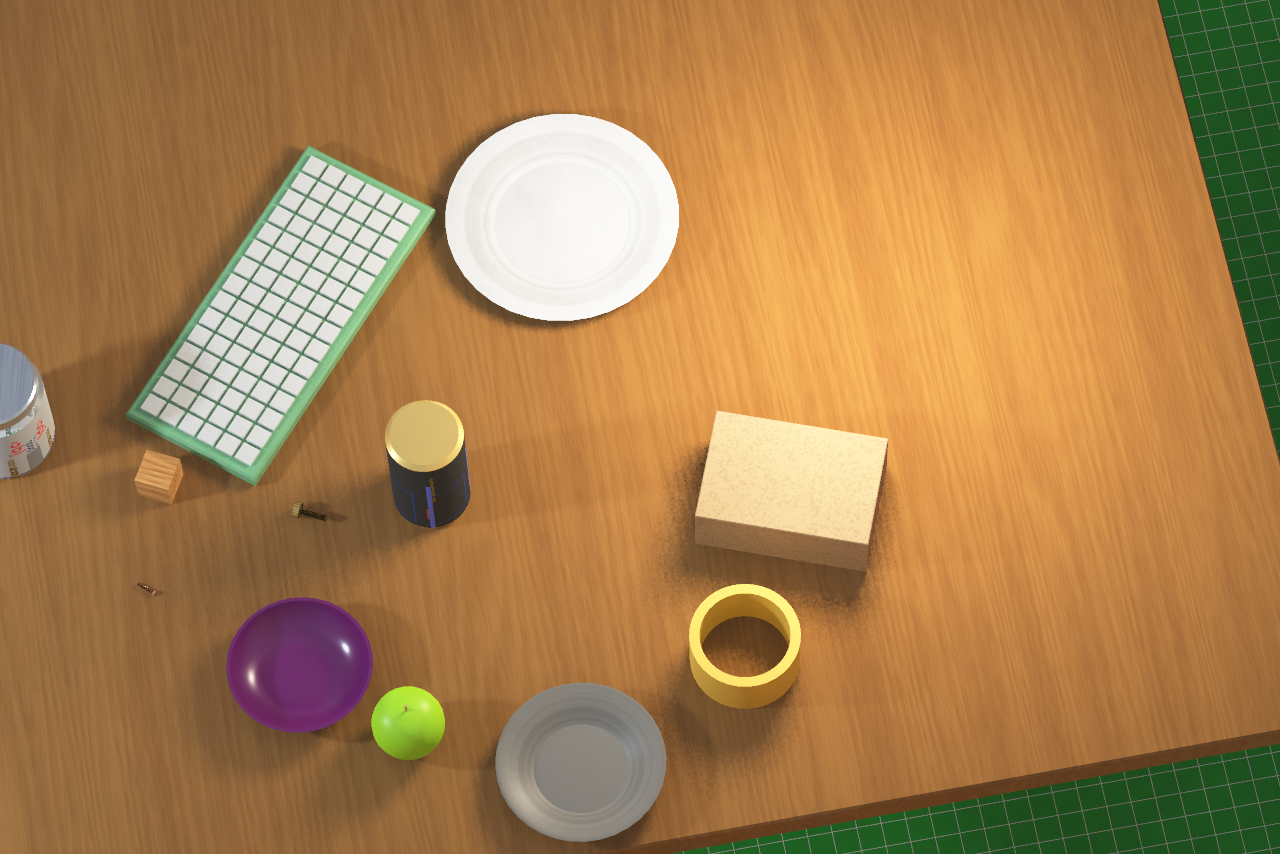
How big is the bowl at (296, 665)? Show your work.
Real size ≈ 12.2 cm
Endpoints: (228, 682), (370, 647)
Apparent size = √((370 - 228)² + (682 - 647)²) = 146 px
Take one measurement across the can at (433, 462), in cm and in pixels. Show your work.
Real size ≈ 6.5 cm
Endpoints: (389, 469), (466, 458)
Apparent size = √((466 - 389)² + (469 - 458)²) = 78 px
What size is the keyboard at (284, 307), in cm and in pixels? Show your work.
Real size ≈ 30.1 cm
Endpoints: (189, 451), (371, 177)
Apparent size = √((371 - 189)² + (451 - 177)²) = 329 px
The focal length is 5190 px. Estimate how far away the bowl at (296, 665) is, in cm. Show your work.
Distance from the camera = focal length × real size / apparent size = 5190 × 12.2 / 146 = 433.7 cm
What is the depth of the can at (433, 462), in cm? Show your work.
Distance from the camera = focal length × real size / apparent size = 5190 × 6.5 / 78 = 432.5 cm
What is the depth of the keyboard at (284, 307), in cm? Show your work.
Distance from the camera = focal length × real size / apparent size = 5190 × 30.1 / 329 = 474.8 cm
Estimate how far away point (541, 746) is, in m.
4.328
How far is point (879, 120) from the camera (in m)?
4.582
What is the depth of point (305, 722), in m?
4.333
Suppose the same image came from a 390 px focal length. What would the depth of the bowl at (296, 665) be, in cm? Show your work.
Distance from the camera = focal length × real size / apparent size = 390 × 12.2 / 146 = 32.6 cm
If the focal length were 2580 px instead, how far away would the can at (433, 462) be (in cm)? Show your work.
Distance from the camera = focal length × real size / apparent size = 2580 × 6.5 / 78 = 215.0 cm
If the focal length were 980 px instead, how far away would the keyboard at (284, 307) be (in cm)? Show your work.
Distance from the camera = focal length × real size / apparent size = 980 × 30.1 / 329 = 89.7 cm
